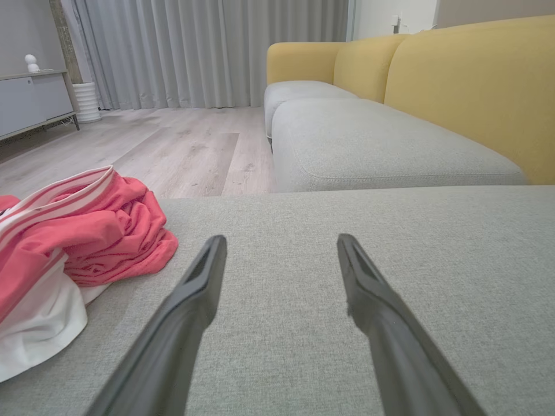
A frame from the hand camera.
[request] Give me the direct distance from pixel (266, 161) to pixel (117, 138). Report lengths in feet. Roughly is fine.
[reply] ~4 ft.
[request] Would you say pixel (199, 132) or pixel (266, 161) is farther from the camera?
[reply] Pixel (199, 132).
[request] Need the closer of pixel (533, 296) and pixel (255, 183) to the camera.
[reply] Pixel (533, 296).
[request] Can you tell how far pixel (117, 138) is from the camera? Report lengths in feet. Roughly is fine.
[reply] ~7 ft.
